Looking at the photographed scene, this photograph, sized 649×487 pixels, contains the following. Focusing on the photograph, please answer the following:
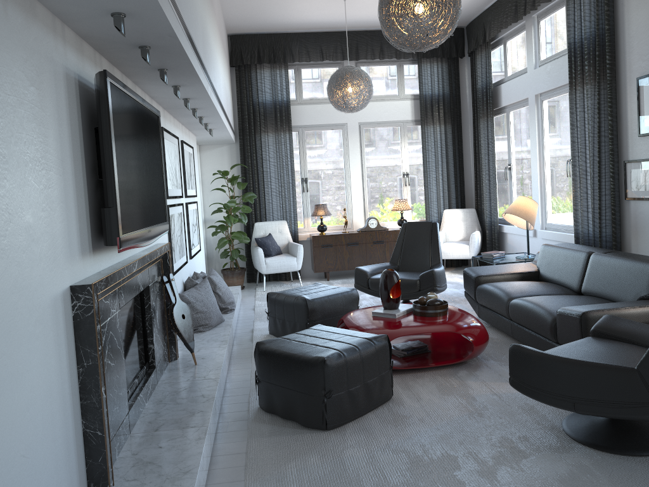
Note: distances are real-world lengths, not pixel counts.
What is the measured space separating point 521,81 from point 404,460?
5106mm

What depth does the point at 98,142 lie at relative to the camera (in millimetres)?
2460

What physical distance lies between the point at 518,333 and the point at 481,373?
683 mm

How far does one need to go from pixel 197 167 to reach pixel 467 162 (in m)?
3.82

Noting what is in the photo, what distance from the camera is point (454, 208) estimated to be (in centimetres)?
779

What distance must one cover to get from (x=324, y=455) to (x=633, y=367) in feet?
4.43

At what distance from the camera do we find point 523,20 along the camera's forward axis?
6273 mm

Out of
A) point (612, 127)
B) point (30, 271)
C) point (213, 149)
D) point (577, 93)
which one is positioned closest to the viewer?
point (30, 271)

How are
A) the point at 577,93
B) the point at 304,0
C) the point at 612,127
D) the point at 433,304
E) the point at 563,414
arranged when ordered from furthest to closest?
the point at 304,0
the point at 577,93
the point at 612,127
the point at 433,304
the point at 563,414

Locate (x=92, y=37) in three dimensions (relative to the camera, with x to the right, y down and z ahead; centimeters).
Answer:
(-96, -76, 233)

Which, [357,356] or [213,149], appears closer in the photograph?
[357,356]

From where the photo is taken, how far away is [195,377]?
10.8ft

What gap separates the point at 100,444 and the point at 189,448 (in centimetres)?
43

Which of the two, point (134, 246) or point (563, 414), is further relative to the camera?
point (563, 414)

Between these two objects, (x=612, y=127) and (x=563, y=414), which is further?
(x=612, y=127)

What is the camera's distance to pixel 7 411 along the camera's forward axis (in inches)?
57.9

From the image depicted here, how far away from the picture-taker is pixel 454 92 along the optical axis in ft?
25.5

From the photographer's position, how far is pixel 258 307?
19.2 feet

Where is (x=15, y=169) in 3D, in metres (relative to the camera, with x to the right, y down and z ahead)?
(-0.89, -0.15, 1.62)

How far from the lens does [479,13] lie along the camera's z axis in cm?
715

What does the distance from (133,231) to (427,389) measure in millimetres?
1889

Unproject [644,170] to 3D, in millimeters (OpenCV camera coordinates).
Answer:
(2528, -396, 4440)

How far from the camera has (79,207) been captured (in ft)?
7.08
